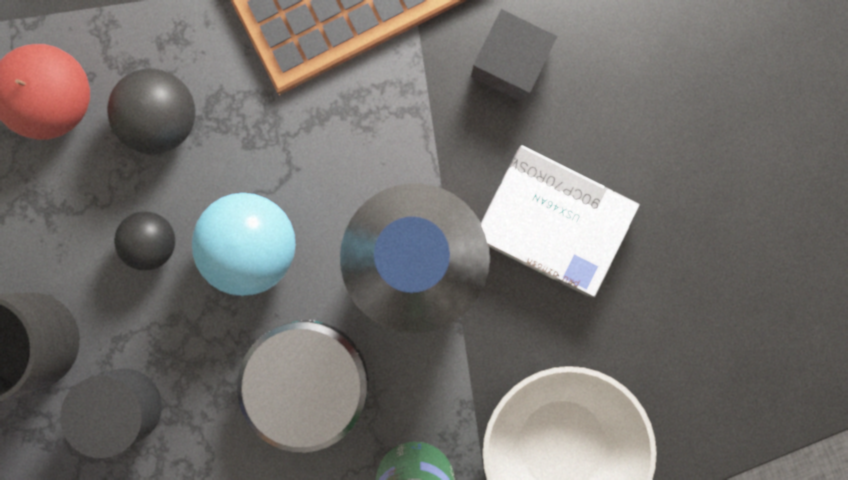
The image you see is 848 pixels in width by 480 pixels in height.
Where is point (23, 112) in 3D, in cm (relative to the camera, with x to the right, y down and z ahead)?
(-25.6, -8.1, 65.5)

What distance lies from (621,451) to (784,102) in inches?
10.46

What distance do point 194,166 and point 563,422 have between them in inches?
12.14

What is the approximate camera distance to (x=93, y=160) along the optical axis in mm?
708

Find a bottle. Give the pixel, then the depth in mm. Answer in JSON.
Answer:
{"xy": [414, 258], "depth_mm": 405}

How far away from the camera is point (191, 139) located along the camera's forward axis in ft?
2.32

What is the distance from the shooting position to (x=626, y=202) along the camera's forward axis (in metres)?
0.68

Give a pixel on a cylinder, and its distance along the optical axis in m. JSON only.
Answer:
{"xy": [110, 412], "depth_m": 0.652}

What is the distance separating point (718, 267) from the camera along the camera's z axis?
0.71 meters

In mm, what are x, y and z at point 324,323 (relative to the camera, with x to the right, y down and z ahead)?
(-67, 57, 695)

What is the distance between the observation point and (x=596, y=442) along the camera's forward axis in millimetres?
700

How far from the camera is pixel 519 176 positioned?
0.68 m

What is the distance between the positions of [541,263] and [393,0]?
0.20 meters

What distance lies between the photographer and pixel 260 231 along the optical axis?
64.4 centimetres

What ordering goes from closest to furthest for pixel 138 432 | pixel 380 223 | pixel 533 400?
1. pixel 380 223
2. pixel 138 432
3. pixel 533 400

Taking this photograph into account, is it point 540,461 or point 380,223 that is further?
point 540,461

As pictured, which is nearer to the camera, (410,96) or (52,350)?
(52,350)

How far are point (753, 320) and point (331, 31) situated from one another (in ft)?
1.15

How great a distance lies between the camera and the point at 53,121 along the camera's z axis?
664 millimetres
